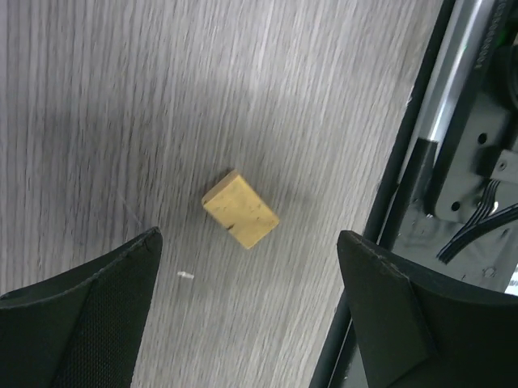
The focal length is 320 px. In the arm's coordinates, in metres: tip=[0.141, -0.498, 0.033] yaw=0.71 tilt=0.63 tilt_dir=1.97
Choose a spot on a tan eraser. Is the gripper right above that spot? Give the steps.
Tan eraser: pixel (240, 208)
Spot straight below the gripper: (250, 231)
Error right in the image ≈ -0.004 m
Error up in the image ≈ 0.012 m
Image right, in the arm's axes = (cos(yaw), sin(yaw)) = (cos(0.71), sin(0.71)) = (0.758, 0.652)
Image up, in the arm's axes = (-sin(yaw), cos(yaw)) = (-0.652, 0.758)
Move = error right × image right + error up × image up = -0.004 × (0.758, 0.652) + 0.012 × (-0.652, 0.758) = (-0.011, 0.006) m
Target = tip + move = (0.141, -0.498) + (-0.011, 0.006) = (0.130, -0.492) m
Length of the move = √((-0.011)² + 0.006²) = 0.013 m
Lined up (within 0.02 m)? 0.013 < 0.02, so yes
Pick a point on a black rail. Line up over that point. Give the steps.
Black rail: pixel (421, 162)
Spot straight below the gripper: (250, 231)
Error right in the image ≈ 0.104 m
Error up in the image ≈ 0.028 m
Image right, in the arm's axes = (cos(yaw), sin(yaw)) = (cos(0.71), sin(0.71)) = (0.758, 0.652)
Image up, in the arm's axes = (-sin(yaw), cos(yaw)) = (-0.652, 0.758)
Move = error right × image right + error up × image up = 0.104 × (0.758, 0.652) + 0.028 × (-0.652, 0.758) = (0.061, 0.089) m
Target = tip + move = (0.141, -0.498) + (0.061, 0.089) = (0.202, -0.409) m
Length of the move = √(0.061² + 0.089²) = 0.108 m
Lined up already (within 0.02 m)? 0.108 ≥ 0.02, so no
